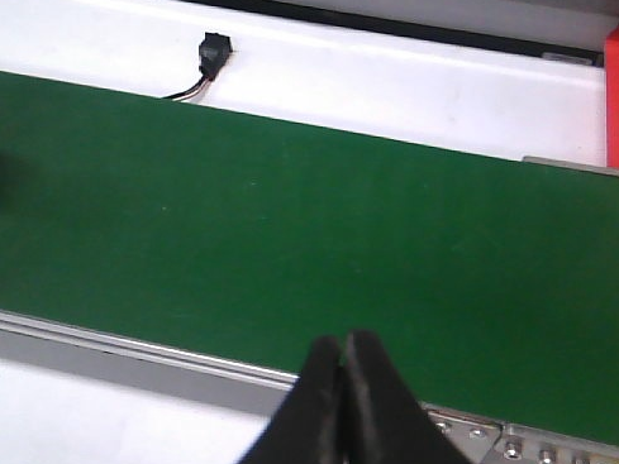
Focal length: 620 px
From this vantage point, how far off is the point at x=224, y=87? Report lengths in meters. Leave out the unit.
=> 0.478
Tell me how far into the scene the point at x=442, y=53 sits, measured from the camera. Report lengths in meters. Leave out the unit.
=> 0.492
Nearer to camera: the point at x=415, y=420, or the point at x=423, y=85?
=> point at x=415, y=420
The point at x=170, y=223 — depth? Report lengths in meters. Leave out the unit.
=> 0.331
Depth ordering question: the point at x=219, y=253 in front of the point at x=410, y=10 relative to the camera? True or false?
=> true
